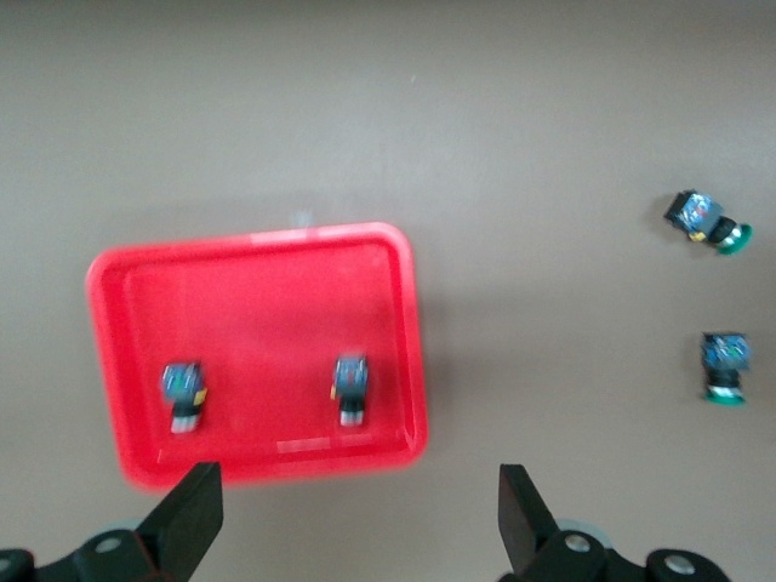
Where's the red tray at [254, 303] relative to the claw, left or right?
Left

Report the distance the red tray lies ahead of the fingertips along the gripper's heading.
Around 34.5 cm

From what the wrist cam shows, up or down to be dead-on the red tray?
Up

